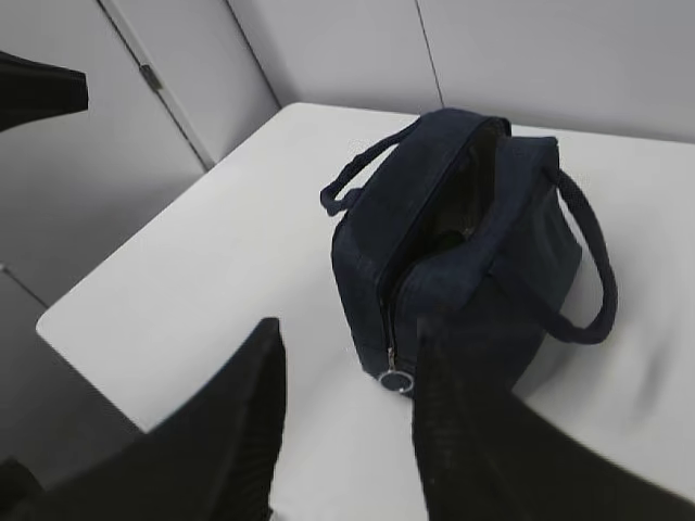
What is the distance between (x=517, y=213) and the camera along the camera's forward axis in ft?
1.227

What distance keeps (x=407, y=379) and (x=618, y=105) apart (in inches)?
17.25

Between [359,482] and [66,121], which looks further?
[66,121]

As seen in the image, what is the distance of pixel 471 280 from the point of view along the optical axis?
1.123 ft

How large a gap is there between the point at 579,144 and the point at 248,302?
46.0cm

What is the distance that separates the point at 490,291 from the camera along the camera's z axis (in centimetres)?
35.7

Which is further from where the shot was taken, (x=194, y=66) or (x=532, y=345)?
(x=194, y=66)

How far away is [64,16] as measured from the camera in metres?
0.768

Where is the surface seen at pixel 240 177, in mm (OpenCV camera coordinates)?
(-187, -108, 913)

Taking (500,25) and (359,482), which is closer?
(359,482)

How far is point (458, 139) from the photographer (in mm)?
439

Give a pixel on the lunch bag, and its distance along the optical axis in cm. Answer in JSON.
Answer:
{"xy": [468, 261], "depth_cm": 35.4}

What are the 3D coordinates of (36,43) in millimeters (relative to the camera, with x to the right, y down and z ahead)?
(-440, -277, 755)

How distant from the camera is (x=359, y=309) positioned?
0.415 metres

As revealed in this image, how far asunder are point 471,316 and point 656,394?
0.634 ft

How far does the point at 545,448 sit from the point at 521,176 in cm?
34.9

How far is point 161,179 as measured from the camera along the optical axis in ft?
3.084

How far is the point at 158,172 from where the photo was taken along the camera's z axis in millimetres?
931
